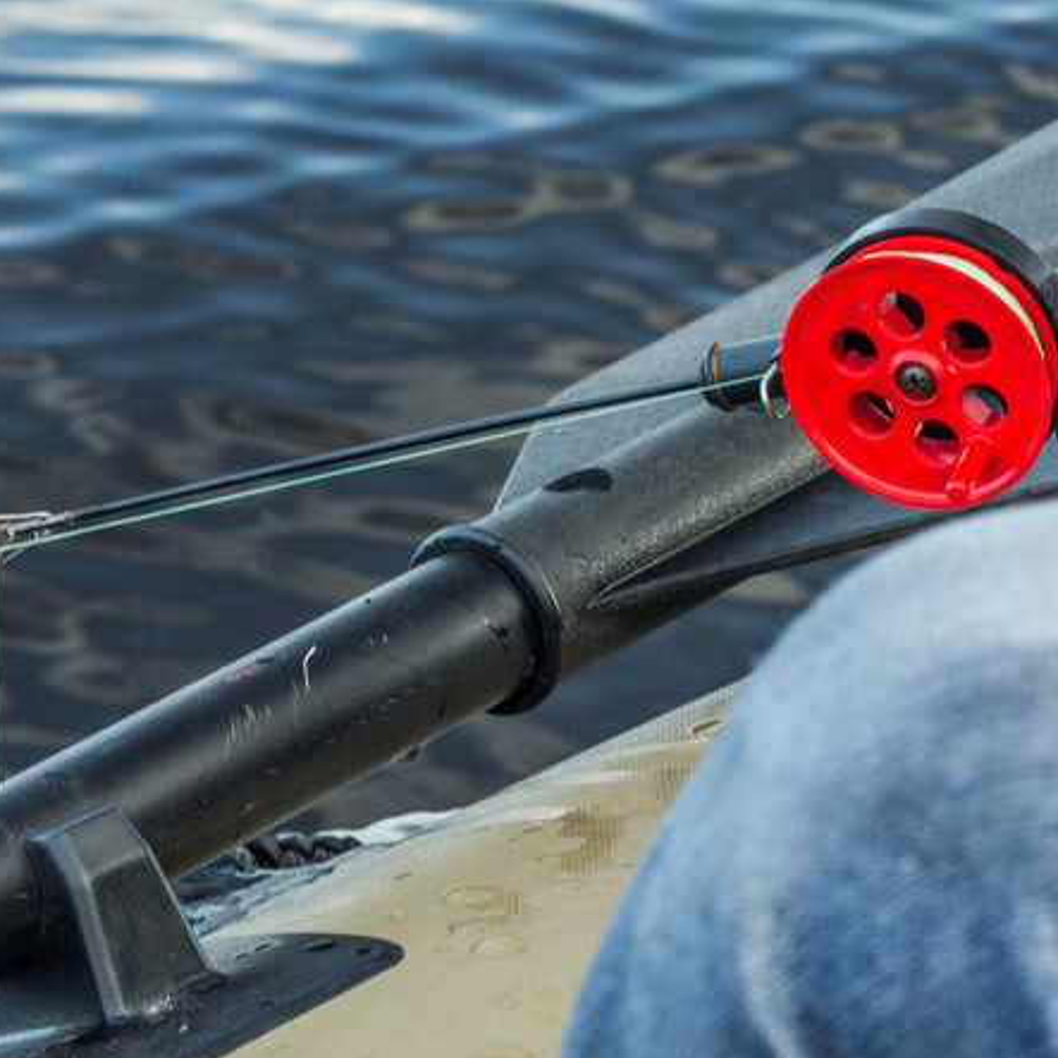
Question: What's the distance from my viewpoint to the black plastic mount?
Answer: 774 millimeters

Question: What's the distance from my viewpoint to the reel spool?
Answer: 732 millimeters

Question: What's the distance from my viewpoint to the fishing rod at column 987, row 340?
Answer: 732 millimeters

